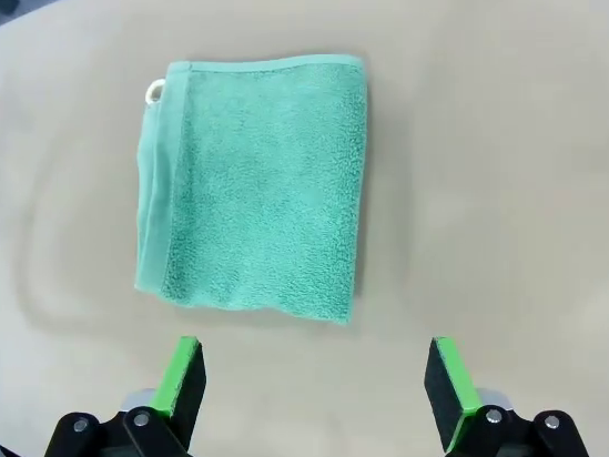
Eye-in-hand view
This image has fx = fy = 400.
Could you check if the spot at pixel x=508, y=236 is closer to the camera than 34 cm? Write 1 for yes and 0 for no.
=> 1
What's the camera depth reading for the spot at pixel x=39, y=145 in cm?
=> 34.9 cm
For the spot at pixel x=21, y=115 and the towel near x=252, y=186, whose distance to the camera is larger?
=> the spot at pixel x=21, y=115
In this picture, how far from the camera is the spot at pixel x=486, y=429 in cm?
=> 8.1 cm
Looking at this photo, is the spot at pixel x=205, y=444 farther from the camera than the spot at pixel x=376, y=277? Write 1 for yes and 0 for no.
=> 1
